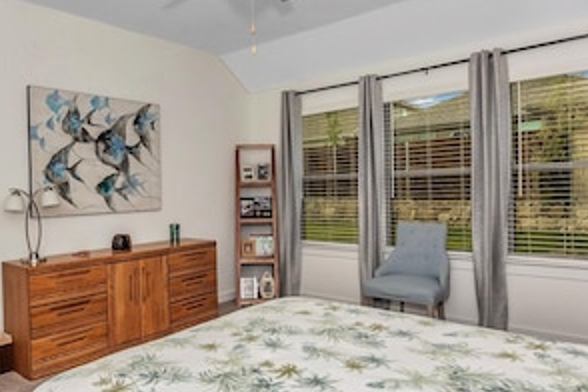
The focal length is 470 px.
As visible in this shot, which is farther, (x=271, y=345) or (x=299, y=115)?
(x=299, y=115)

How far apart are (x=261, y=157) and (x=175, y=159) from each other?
41.2 inches

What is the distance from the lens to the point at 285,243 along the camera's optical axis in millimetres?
4989

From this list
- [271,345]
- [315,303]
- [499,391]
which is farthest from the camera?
[315,303]

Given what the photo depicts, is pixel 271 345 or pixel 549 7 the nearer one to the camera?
pixel 271 345

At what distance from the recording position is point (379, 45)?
4285mm

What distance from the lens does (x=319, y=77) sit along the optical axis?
489cm

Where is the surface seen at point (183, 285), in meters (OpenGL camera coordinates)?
(-1.02, -0.80, -4.05)

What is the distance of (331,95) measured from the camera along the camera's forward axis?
192 inches

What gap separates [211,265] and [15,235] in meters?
1.72

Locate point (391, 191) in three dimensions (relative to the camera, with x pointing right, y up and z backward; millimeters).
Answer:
(845, 44, -4523)

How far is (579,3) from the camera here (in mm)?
3521

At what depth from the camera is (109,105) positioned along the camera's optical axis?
3.84 metres

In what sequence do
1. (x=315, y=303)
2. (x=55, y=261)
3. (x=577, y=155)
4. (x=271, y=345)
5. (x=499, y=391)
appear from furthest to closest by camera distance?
(x=577, y=155) > (x=55, y=261) > (x=315, y=303) > (x=271, y=345) > (x=499, y=391)

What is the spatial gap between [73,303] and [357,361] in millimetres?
2307

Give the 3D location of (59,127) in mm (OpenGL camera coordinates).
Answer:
(-1901, 550, -3489)

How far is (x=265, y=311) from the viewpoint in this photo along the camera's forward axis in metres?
2.45

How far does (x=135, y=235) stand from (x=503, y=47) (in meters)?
3.44

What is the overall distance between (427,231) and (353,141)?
120cm

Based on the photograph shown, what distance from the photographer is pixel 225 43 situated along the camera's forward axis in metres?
4.58

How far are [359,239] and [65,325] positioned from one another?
272 centimetres

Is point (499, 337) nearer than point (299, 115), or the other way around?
point (499, 337)

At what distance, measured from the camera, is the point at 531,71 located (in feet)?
12.7
